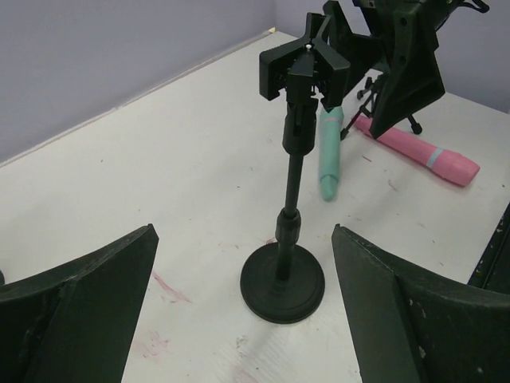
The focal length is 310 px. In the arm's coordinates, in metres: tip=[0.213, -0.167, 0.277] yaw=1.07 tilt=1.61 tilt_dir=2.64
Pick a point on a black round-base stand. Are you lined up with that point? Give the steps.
Black round-base stand: pixel (280, 301)
Where the gripper would land if lowered vertically: (257, 372)
Error right in the picture ≈ 0.029 m
Error up in the picture ≈ 0.075 m
Picture right, in the arm's axes = (cos(yaw), sin(yaw)) = (cos(1.07), sin(1.07)) = (0.480, 0.877)
Picture up, in the arm's axes = (-sin(yaw), cos(yaw)) = (-0.877, 0.480)
Move = error right · picture right + error up · picture up = 0.029 · (0.480, 0.877) + 0.075 · (-0.877, 0.480) = (-0.052, 0.061) m
Target = tip + move = (0.213, -0.167) + (-0.052, 0.061) = (0.161, -0.106) m
Length of the move = √((-0.052)² + 0.061²) = 0.080 m
Lined up (within 0.02 m)? 0.080 ≥ 0.02, so no
